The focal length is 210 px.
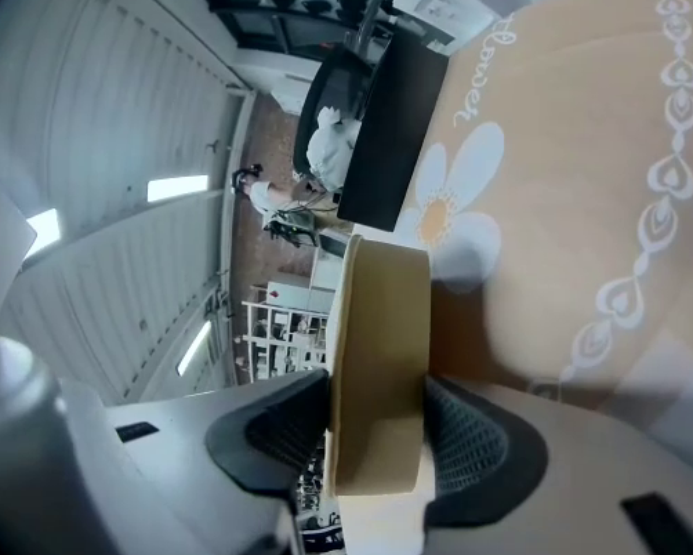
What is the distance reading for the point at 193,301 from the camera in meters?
4.375

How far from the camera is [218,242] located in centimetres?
502.2

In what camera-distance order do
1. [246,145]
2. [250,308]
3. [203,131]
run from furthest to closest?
[250,308] > [246,145] > [203,131]

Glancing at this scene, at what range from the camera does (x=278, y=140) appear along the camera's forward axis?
4.257 meters

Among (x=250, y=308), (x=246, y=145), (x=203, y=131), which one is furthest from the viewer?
(x=250, y=308)

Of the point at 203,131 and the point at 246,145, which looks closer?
the point at 203,131

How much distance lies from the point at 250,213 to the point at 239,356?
14.289 ft

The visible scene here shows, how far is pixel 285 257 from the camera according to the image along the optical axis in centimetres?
552.4

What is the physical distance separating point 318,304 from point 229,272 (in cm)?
258.7

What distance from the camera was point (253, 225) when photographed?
5058 mm

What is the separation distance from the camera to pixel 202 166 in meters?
3.479

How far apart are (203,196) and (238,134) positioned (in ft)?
5.186

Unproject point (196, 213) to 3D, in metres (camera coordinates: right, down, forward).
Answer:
(-3.113, -1.280, 3.841)

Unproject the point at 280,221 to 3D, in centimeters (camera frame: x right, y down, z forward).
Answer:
(-51.3, -42.8, 158.4)

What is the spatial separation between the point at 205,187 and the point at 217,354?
4.910 m

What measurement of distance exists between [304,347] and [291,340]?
41.1cm

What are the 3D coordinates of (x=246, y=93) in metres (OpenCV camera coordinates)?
(-2.260, -3.851, 3.441)

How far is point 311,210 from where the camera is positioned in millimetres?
1578

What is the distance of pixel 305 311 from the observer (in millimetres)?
5342

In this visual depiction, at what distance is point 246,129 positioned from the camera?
3.942 m

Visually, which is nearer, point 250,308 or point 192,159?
point 192,159

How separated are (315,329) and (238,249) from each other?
9.539 ft
